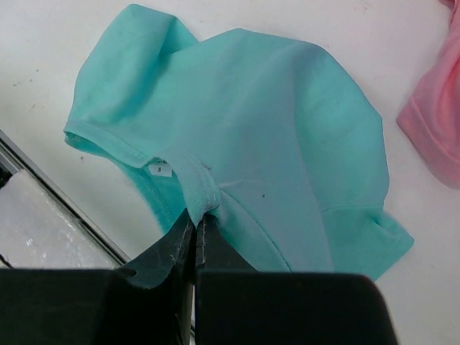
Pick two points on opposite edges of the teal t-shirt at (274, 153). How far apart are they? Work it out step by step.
Actual size ~ 30.6 cm
Edge pixels: (71, 109), (388, 179)
Size in the image = sqrt((388 - 71)**2 + (179 - 109)**2) = 325 px
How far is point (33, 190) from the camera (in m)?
0.374
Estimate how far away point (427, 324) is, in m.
0.288
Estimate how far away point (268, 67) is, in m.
0.279
